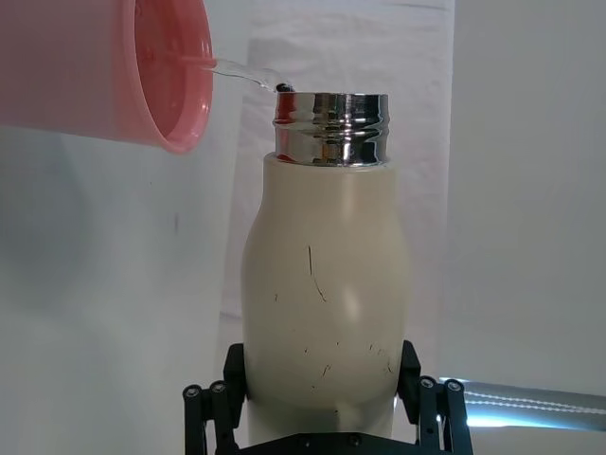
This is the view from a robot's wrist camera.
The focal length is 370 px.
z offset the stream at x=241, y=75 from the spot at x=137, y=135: 0.377 m
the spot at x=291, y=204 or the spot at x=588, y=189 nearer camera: the spot at x=291, y=204
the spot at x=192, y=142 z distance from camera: 0.152 m
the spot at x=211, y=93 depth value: 0.167 m
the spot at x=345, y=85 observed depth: 0.577 m
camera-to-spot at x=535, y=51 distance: 0.771 m
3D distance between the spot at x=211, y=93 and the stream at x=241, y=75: 0.372 m
